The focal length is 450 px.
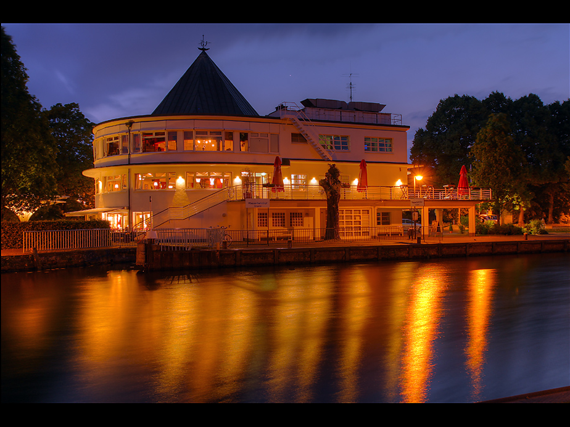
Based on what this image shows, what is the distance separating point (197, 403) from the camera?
289 inches

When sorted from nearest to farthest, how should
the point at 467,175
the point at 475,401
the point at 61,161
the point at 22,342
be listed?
the point at 475,401 → the point at 22,342 → the point at 61,161 → the point at 467,175

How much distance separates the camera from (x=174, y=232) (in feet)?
97.3

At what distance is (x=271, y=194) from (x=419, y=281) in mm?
16879

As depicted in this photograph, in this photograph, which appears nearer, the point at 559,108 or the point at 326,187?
the point at 326,187

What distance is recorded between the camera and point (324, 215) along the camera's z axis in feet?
123

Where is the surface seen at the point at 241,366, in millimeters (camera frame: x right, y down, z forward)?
(-896, 3152, 9323)

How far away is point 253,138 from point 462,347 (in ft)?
101

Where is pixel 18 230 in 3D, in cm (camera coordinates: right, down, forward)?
(-1718, 107, 2917)

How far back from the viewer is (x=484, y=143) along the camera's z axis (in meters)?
48.8

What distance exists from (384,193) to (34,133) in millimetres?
27828

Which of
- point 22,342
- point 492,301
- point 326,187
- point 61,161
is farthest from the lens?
point 61,161

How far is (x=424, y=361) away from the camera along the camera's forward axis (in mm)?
9484

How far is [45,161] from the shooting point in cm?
3289

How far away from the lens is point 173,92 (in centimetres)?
4294

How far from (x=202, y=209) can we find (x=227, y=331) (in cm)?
2323

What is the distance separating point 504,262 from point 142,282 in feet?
72.5

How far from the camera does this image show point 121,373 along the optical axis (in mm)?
9087

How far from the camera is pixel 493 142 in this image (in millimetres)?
48625

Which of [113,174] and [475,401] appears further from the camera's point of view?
[113,174]

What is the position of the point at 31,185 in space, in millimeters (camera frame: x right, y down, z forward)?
(-17764, -1944, 31705)

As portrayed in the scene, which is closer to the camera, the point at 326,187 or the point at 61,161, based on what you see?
the point at 326,187

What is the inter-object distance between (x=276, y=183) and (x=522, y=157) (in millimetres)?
31336
